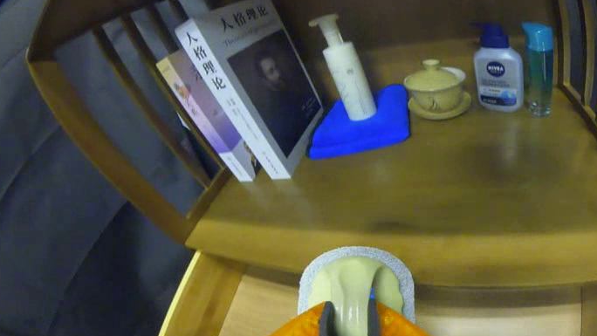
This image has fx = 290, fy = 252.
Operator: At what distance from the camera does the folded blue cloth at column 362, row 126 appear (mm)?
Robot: 369 mm
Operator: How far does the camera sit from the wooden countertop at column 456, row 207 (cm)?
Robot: 23.0 cm
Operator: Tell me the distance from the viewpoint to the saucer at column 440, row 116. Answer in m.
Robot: 0.327 m
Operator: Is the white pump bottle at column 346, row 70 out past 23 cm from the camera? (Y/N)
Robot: Y
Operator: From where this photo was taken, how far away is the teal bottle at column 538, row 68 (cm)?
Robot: 22.3 cm
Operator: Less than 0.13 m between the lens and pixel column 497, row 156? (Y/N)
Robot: N
